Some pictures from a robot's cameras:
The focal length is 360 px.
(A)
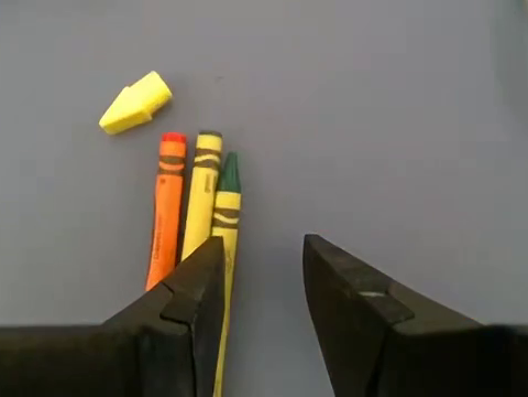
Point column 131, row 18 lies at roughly 12.9 centimeters from the camera.
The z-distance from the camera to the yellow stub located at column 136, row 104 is 11.8 centimeters.
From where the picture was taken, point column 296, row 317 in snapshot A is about 12.6 centimeters away.
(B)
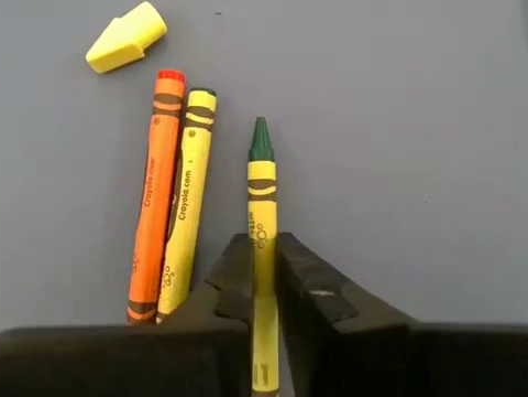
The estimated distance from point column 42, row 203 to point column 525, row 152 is 15.5 centimeters.
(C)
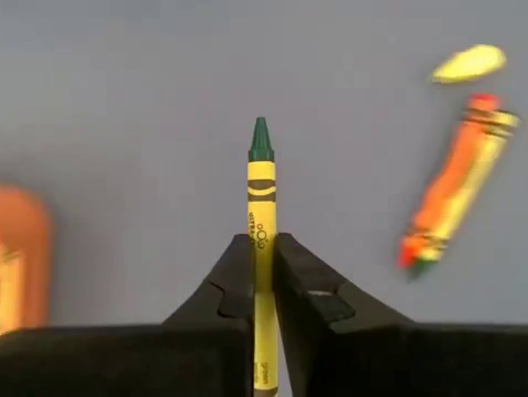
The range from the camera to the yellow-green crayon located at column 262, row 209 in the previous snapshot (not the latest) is 10.4 centimeters.
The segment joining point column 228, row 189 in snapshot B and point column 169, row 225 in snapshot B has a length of 2.1 centimeters.
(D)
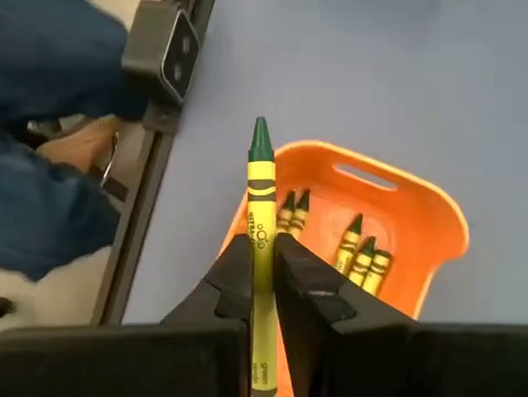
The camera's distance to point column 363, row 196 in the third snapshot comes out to 19.4 centimeters.
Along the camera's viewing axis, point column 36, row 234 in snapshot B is 10.1 centimeters out.
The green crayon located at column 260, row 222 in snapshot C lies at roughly 10.3 centimeters from the camera.
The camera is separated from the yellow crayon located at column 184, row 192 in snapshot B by 10.1 centimeters.
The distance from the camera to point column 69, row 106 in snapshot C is 19.9 centimeters.
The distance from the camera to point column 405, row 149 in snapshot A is 13.7 centimeters.
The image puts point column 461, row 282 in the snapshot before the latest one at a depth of 19.6 centimeters.
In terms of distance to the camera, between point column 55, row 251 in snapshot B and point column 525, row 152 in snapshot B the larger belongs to point column 525, row 152 in snapshot B.
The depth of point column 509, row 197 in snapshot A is 14.0 centimeters.
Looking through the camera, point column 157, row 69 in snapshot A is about 12.8 centimeters away.
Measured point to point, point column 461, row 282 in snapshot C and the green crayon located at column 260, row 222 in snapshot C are 14.4 centimeters apart.
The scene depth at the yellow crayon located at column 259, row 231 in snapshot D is 10.2 centimeters.
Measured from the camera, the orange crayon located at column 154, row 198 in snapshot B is 10.0 centimeters away.
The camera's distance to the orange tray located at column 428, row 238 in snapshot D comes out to 19.8 centimeters.
